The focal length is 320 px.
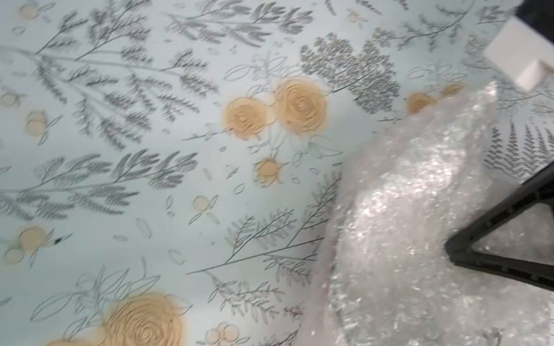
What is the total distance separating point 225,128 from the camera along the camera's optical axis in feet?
0.733

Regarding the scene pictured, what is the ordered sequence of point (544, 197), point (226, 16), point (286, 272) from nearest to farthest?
point (544, 197) < point (286, 272) < point (226, 16)

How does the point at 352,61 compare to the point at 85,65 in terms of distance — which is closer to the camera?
the point at 85,65

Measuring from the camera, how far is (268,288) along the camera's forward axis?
0.199 meters

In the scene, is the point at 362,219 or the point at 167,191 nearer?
the point at 362,219

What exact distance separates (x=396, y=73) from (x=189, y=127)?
170 mm

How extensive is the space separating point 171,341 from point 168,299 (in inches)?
0.87

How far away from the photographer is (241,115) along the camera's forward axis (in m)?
0.228

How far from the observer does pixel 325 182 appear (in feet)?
0.744

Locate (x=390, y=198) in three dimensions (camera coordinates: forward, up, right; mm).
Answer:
(164, -13, 61)

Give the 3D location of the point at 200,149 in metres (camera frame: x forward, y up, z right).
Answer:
(0.216, 0.013, -0.049)

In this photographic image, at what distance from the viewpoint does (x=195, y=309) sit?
7.39 inches

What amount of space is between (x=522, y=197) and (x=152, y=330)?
0.693 ft

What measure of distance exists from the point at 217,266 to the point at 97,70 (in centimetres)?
13.6

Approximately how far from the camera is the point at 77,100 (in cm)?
21.0

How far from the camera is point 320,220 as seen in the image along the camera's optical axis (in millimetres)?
218

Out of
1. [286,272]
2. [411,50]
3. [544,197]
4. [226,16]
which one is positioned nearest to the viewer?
[544,197]

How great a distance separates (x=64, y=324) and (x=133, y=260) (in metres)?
0.044

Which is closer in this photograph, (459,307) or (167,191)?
(459,307)

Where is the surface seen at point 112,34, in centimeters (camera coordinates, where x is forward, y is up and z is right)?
(22.6, 8.1, -10.3)

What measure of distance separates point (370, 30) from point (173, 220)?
0.688ft

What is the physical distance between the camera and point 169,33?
23.4 centimetres

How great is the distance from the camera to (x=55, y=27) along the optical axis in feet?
0.720
